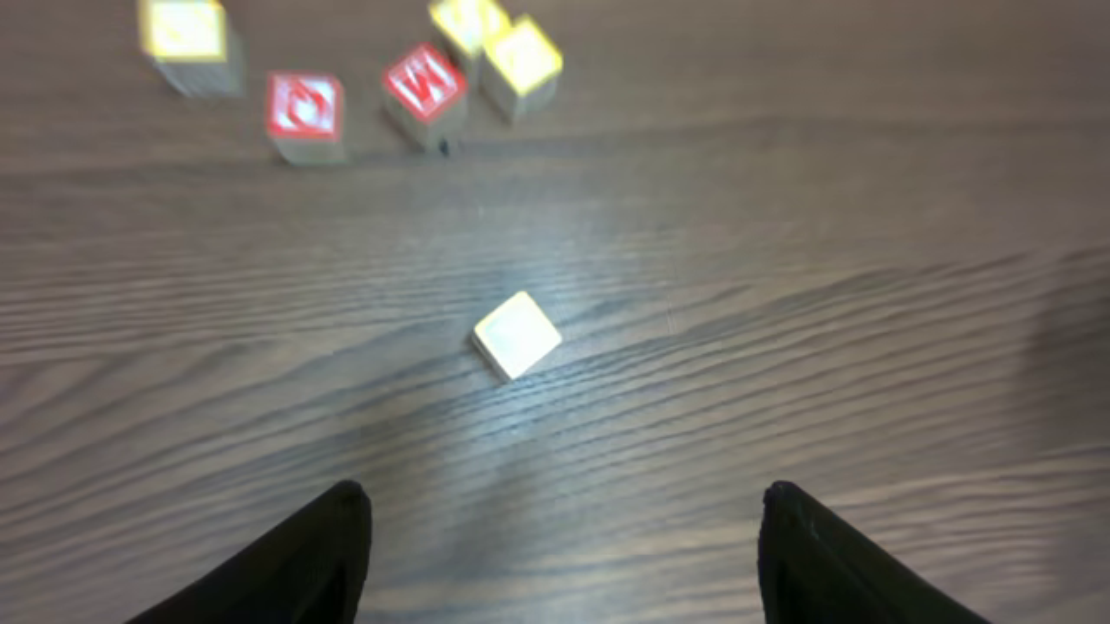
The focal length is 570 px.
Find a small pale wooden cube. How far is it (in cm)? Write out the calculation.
Pixel: (522, 61)
Opposite edges: (494, 39), (547, 101)
Size in pixels = √((547 - 494)² + (101 - 39)²) = 82 px
True size ≈ 4.1 cm
Depth = focal length × true size / size in pixels = 570 × 4.1 / 82 = 28.5 cm
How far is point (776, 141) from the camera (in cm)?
33.0
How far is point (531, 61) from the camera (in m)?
0.27
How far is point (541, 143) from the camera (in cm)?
30.3
